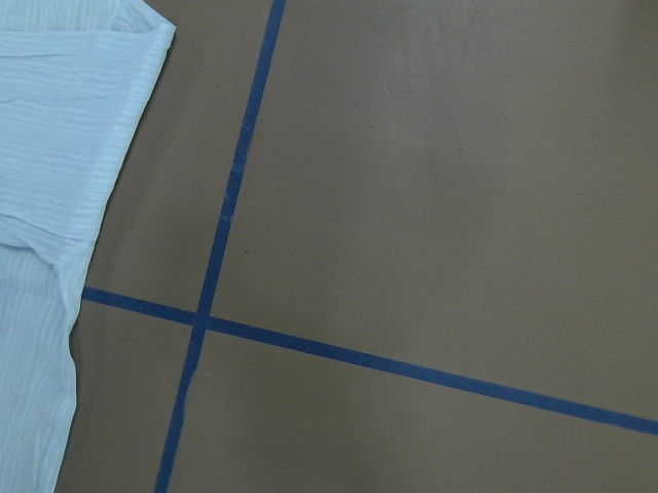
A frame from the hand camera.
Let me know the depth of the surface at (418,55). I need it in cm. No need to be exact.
35
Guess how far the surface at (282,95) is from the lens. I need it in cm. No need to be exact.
35
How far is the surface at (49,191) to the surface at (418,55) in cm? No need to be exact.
29
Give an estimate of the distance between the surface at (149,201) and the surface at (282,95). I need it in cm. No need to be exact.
13
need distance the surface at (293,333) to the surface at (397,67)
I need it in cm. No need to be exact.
21
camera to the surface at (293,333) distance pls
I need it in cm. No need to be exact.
35
